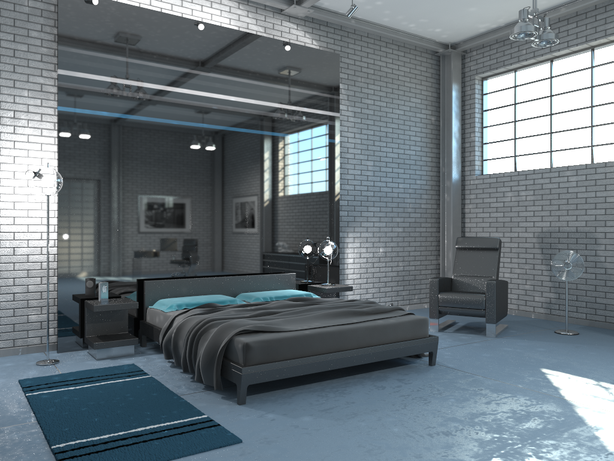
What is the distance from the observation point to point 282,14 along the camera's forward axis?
668 centimetres

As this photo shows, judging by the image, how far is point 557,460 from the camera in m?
2.72

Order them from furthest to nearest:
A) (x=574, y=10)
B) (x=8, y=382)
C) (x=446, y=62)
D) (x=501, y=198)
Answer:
(x=446, y=62)
(x=501, y=198)
(x=574, y=10)
(x=8, y=382)

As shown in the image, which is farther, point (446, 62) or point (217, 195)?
point (446, 62)

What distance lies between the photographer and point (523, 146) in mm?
7544

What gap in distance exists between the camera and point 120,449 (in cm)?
283

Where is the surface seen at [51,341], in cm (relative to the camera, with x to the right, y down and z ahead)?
(-249, 108, 519)

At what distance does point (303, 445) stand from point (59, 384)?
2.16 meters

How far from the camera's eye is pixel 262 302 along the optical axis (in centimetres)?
503

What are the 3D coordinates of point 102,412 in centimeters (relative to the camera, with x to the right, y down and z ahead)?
(-131, 116, 340)

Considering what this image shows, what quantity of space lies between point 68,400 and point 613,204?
6.12 meters

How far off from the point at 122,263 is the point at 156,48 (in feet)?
7.51

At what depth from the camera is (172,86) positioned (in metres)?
5.72

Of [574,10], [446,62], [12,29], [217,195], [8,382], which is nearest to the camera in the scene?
[8,382]

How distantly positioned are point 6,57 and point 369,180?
4546 millimetres

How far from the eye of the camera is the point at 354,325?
4.27 metres

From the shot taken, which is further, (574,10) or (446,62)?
(446,62)

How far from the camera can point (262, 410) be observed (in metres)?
3.49

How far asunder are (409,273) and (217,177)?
339cm

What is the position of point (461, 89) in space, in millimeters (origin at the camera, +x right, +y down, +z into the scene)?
(2385, -2182, 8215)

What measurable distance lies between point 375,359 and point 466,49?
5565mm

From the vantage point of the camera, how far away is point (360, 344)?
419 cm

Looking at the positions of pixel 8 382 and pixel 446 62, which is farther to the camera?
pixel 446 62
